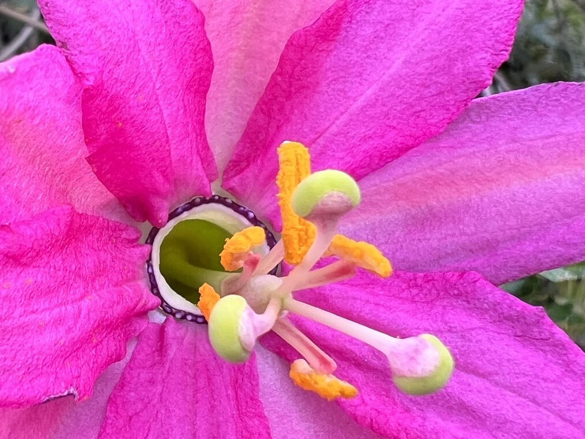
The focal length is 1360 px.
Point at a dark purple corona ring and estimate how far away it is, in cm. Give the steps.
Pixel: (177, 215)
Edge pixels: (159, 306), (233, 199)
Apparent span = sqrt((233 - 159)^2 + (306 - 199)^2) = 130 px
Actual span ≈ 1.8 cm
Distance = focal length * actual span / apparent span = 1360 * 1.8 / 130 = 18.8 cm
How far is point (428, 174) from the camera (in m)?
0.175
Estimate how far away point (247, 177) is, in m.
0.182
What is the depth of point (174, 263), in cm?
18.4
